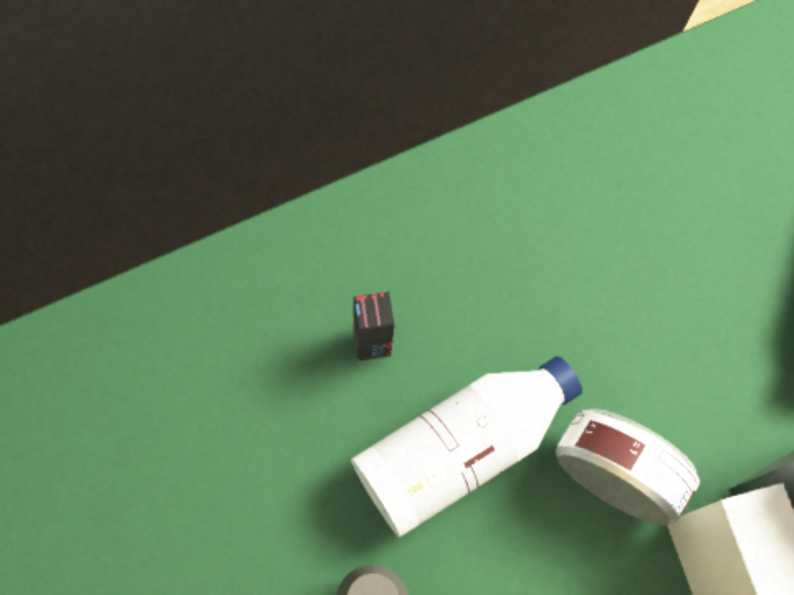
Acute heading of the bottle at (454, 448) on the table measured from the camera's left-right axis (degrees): 33°
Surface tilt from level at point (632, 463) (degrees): 4°
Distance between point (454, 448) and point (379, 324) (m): 0.09 m
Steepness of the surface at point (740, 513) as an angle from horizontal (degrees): 0°
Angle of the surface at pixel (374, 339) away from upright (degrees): 0°
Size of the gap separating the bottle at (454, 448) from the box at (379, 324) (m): 0.05 m
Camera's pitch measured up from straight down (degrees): 18°
